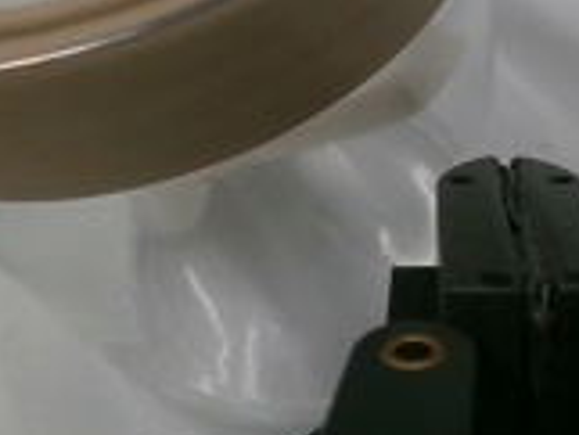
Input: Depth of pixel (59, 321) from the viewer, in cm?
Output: 15.9 cm
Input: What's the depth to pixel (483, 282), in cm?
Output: 7.8 cm
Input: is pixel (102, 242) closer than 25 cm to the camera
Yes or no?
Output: Yes
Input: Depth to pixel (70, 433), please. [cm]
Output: 14.9 cm
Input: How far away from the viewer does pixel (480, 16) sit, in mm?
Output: 177 mm
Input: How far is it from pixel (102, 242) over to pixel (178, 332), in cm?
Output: 2.8 cm
